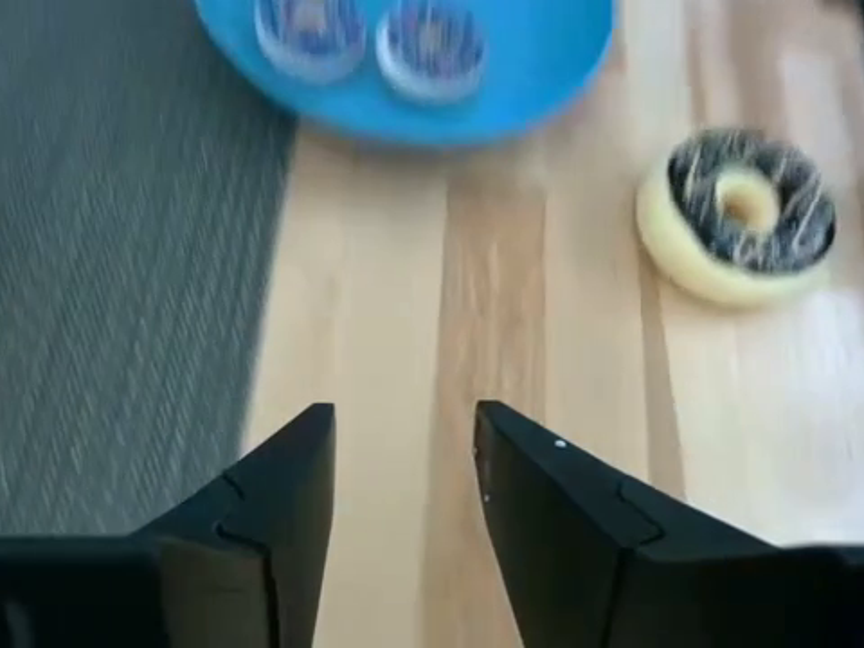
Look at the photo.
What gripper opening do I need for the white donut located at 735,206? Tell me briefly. Close to 7.6 cm.
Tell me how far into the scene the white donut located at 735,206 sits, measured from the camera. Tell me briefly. Maybe 23.6 cm.
